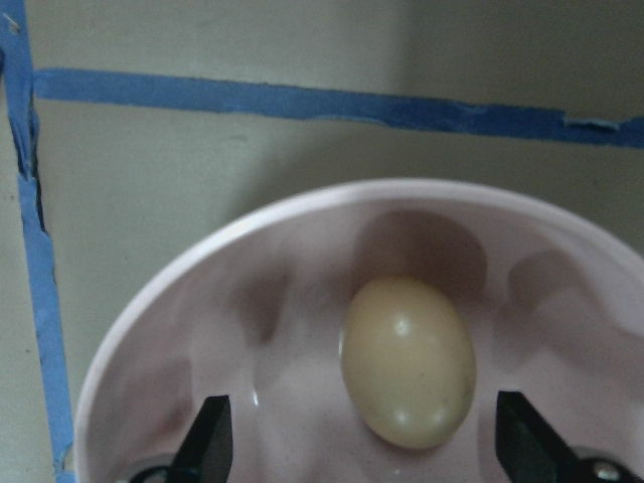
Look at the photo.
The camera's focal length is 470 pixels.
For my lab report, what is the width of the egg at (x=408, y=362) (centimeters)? 4.2 centimeters
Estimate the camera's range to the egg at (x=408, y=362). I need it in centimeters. 13.9 centimeters
